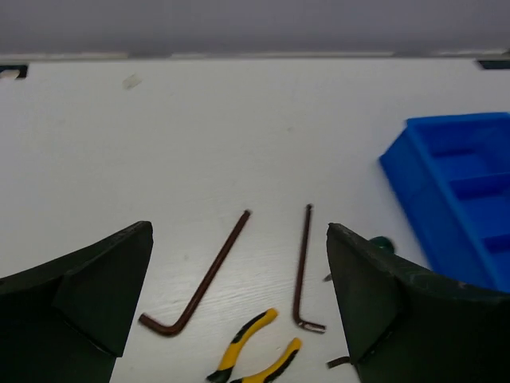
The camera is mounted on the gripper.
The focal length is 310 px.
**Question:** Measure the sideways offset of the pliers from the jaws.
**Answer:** Right by 2.1 centimeters

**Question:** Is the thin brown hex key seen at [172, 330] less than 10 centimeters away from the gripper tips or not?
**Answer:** No

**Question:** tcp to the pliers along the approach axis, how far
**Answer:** 2.8 centimeters

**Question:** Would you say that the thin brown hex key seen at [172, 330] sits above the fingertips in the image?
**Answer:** No

